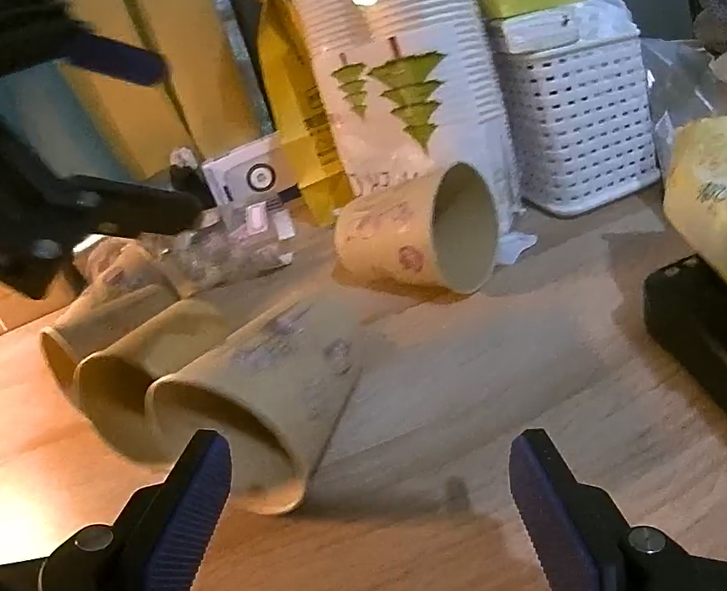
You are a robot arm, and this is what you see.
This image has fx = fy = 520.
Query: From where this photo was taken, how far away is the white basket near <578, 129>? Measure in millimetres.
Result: Somewhere near 297 millimetres.
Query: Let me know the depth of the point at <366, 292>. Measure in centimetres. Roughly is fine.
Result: Estimated at 33 centimetres.
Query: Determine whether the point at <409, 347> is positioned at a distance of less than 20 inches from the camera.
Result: yes
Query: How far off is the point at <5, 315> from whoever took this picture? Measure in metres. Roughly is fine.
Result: It's 0.50 metres away.
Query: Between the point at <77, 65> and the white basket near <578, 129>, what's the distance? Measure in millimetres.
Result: About 286 millimetres, straight-line.
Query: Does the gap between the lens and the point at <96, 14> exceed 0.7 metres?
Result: no
